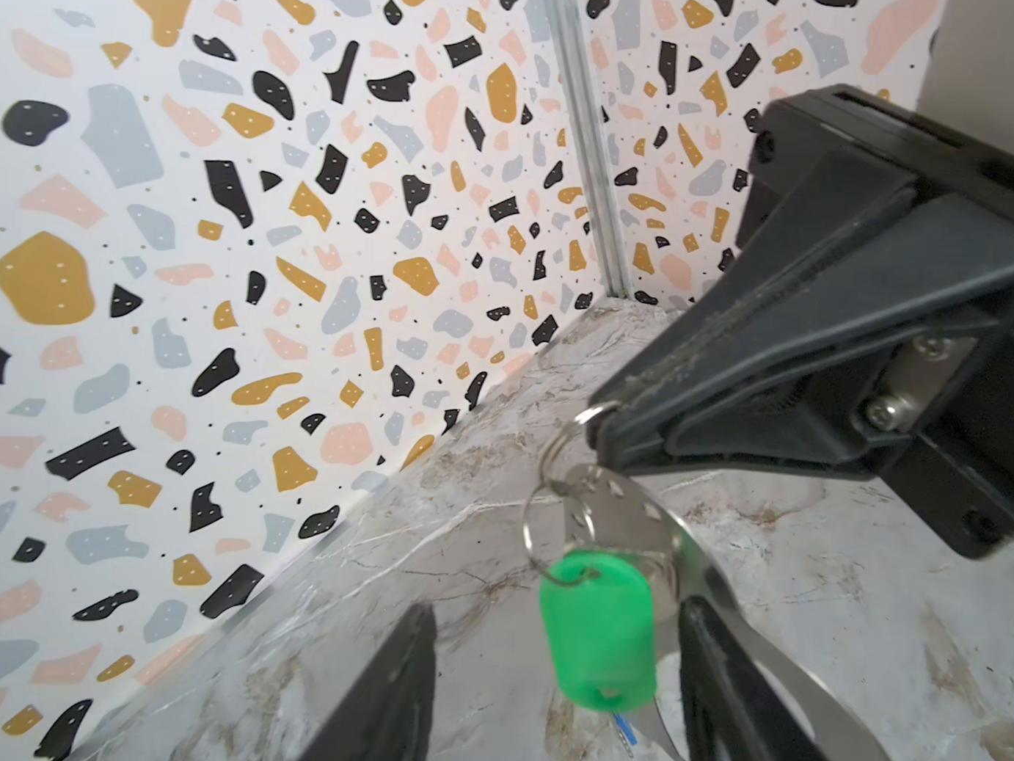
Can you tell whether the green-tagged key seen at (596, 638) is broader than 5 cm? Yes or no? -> no
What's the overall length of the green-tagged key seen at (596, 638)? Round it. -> about 3 cm
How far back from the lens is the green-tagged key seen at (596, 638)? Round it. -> about 10 cm
